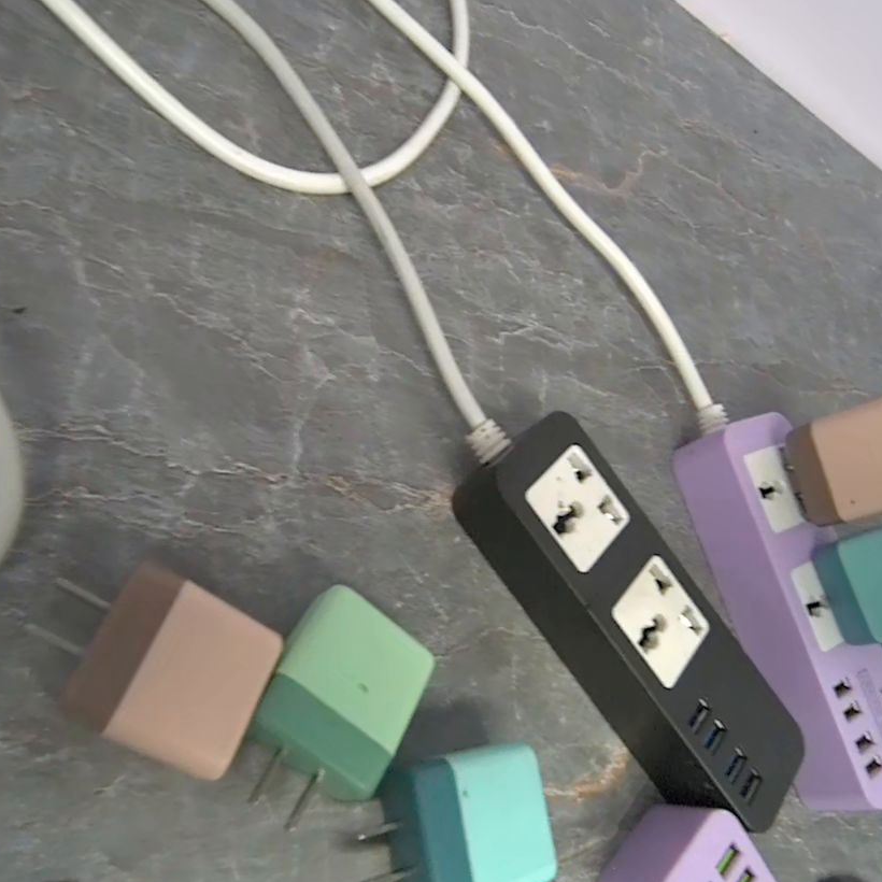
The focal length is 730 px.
If I drag the mint-green block near (338, 705) straight away from the black power strip, which way does it move in the image, left or right?
Options: right | left
Answer: left
Tallying items from right to left across the image, does the black power strip get tallied before the mint-green block near (338, 705)?
Options: no | yes
Answer: yes
If the robot must leave behind whichever item appears nearer the top of the photo, which of the black power strip or the mint-green block near (338, 705) does it take?
Options: the black power strip | the mint-green block
Answer: the mint-green block
